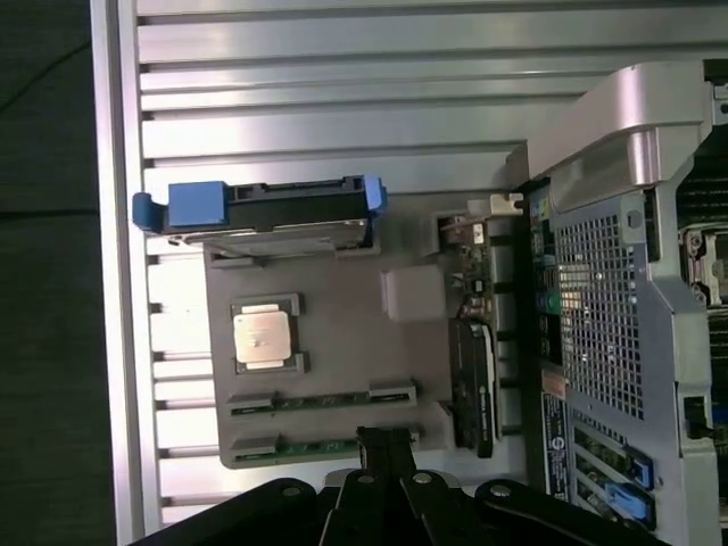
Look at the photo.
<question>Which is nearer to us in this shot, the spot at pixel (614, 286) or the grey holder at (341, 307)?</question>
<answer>The spot at pixel (614, 286).</answer>
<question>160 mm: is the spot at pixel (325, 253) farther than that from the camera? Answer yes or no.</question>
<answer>Yes.</answer>
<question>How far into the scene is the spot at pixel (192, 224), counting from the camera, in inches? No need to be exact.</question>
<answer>8 in.</answer>
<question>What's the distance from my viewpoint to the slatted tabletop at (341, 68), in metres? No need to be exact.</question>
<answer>0.38 m.</answer>
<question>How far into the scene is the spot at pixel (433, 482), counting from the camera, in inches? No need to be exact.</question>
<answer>4 in.</answer>
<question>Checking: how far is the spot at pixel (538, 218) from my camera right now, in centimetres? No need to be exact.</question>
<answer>34 cm.</answer>
